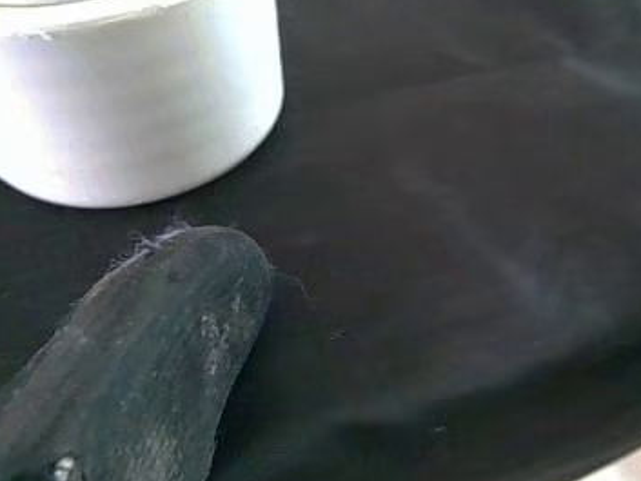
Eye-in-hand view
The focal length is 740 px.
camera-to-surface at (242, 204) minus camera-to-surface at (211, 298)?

1.5 inches

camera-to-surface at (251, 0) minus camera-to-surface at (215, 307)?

0.9 inches

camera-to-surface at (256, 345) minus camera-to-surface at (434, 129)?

-1.3 inches

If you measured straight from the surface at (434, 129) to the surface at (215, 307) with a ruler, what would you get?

2.6 inches

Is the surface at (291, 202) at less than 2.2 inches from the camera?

no

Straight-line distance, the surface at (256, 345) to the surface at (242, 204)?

1.1 inches

